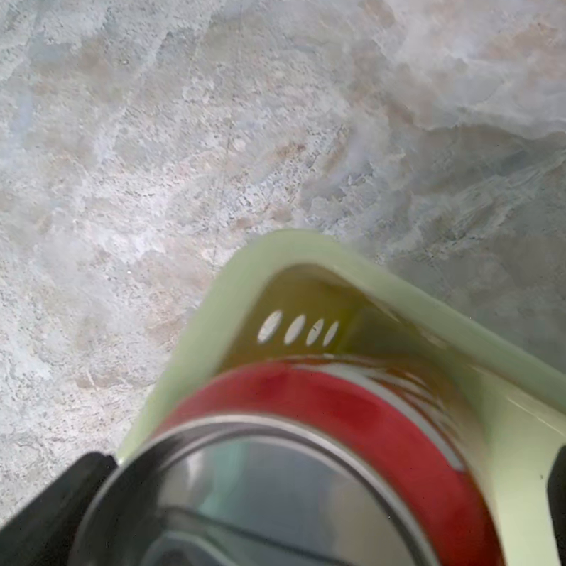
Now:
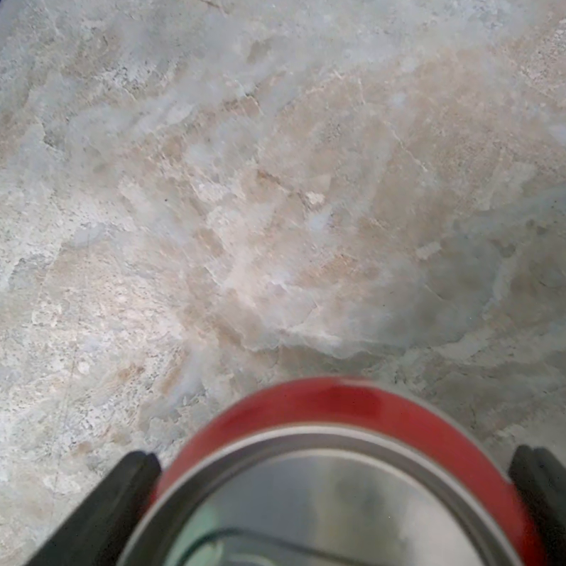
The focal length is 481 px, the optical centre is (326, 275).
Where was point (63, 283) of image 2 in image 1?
[214, 57]
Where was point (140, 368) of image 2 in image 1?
[300, 146]
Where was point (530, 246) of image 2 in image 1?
out of view
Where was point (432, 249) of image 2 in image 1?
out of view
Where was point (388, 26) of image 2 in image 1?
out of view
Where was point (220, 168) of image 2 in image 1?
out of view
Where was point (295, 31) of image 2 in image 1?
out of view
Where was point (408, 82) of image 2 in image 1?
out of view
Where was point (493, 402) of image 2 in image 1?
out of view
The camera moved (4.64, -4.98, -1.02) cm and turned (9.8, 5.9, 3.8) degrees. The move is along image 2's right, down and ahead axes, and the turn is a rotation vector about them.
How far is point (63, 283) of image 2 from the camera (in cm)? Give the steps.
In image 1: (214, 57)
Lens distortion: small, but non-square pixels can throw off triangulation
Estimated depth ≈ 21.9 cm
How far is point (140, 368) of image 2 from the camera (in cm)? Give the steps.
In image 1: (300, 146)
Lens distortion: small, but non-square pixels can throw off triangulation
Estimated depth ≈ 20.1 cm
